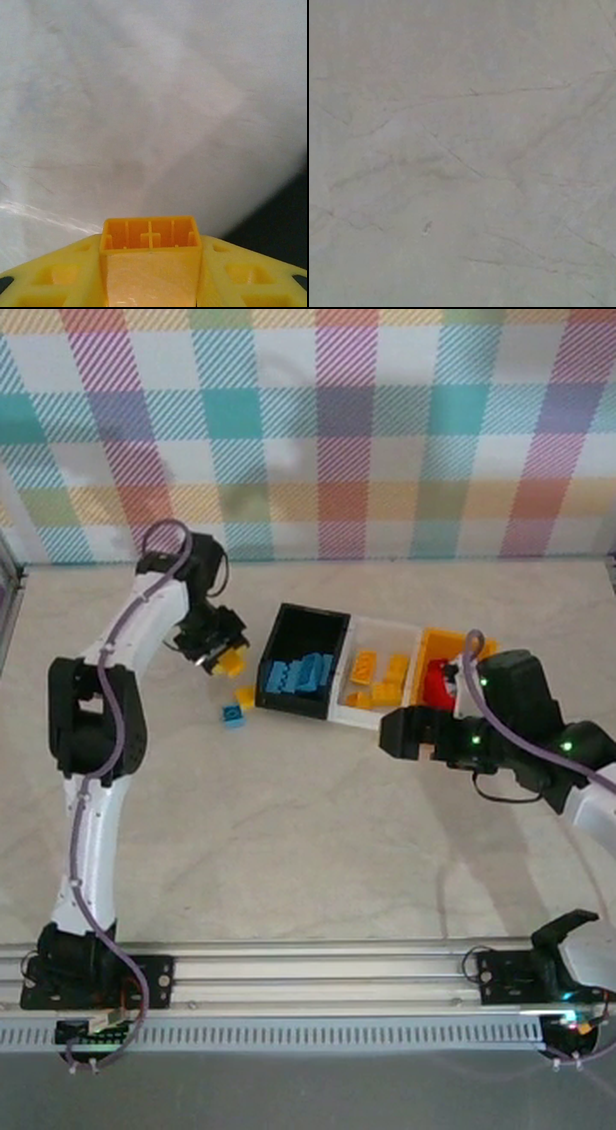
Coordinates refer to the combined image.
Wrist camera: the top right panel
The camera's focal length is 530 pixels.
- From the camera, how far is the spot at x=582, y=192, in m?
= 0.286
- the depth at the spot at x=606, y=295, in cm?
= 27.7
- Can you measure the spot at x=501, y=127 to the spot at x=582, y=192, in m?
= 0.062
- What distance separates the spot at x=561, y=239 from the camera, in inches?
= 11.5
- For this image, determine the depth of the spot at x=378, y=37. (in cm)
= 37.6
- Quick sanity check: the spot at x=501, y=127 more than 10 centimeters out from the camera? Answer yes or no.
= yes
